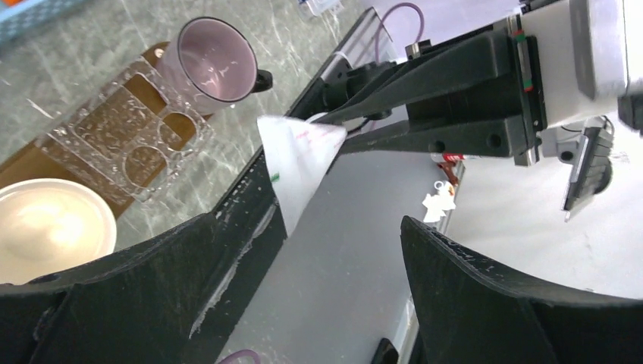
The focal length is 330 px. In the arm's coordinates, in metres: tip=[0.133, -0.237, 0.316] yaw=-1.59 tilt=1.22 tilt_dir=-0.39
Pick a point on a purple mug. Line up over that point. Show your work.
Purple mug: pixel (206, 66)
Going straight down, the gripper lands at: (123, 231)
Error right in the image ≈ 0.061 m
Error up in the image ≈ 0.208 m
Image right, in the arm's axes = (cos(yaw), sin(yaw)) = (cos(-1.59), sin(-1.59)) = (-0.019, -1.000)
Image up, in the arm's axes = (-sin(yaw), cos(yaw)) = (1.000, -0.019)
Move = error right · image right + error up · image up = 0.061 · (-0.019, -1.000) + 0.208 · (1.000, -0.019) = (0.207, -0.065) m
Goal = tip + move = (0.133, -0.237) + (0.207, -0.065) = (0.340, -0.302) m
Distance to move = √(0.207² + (-0.065)²) = 0.217 m
Lined up before the move (within 0.02 m)? 0.217 ≥ 0.02, so no
